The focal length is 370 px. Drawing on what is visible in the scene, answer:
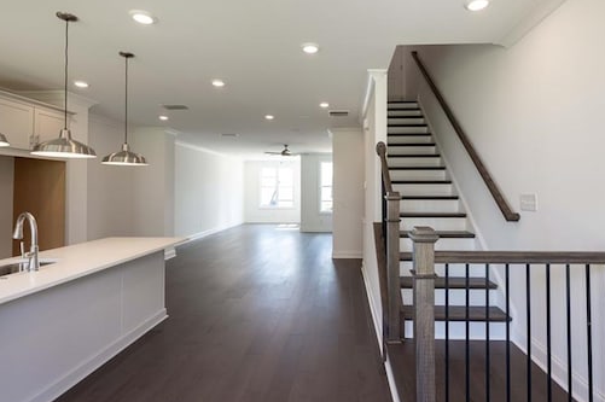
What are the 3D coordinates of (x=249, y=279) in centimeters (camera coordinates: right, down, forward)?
(-81, 121, 572)

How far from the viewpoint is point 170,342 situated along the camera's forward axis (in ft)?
11.1

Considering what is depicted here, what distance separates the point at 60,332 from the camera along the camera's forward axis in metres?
2.58

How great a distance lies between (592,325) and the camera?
195 cm

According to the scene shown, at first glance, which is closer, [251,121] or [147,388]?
[147,388]

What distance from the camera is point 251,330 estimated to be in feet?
11.9

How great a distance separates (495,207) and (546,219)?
0.72 m

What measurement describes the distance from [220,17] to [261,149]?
7.84 metres

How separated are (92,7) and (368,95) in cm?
290

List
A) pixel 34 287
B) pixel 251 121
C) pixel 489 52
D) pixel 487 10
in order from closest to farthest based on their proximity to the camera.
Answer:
1. pixel 34 287
2. pixel 487 10
3. pixel 489 52
4. pixel 251 121

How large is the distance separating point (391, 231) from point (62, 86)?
13.8 feet

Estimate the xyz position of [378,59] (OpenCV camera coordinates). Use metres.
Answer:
(0.72, -1.33, 3.49)

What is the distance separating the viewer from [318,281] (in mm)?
5501

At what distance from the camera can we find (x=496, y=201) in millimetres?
2913

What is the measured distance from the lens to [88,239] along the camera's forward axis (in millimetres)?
5657

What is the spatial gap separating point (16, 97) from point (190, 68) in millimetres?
1860

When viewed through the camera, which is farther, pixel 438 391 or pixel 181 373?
pixel 181 373

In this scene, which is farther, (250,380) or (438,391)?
(250,380)

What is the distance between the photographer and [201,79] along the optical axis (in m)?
4.18

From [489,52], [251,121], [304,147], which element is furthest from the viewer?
[304,147]

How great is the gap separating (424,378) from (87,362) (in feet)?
7.98

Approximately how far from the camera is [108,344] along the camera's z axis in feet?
10.0

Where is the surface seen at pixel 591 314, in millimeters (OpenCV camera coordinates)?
(1571, 617, 1939)
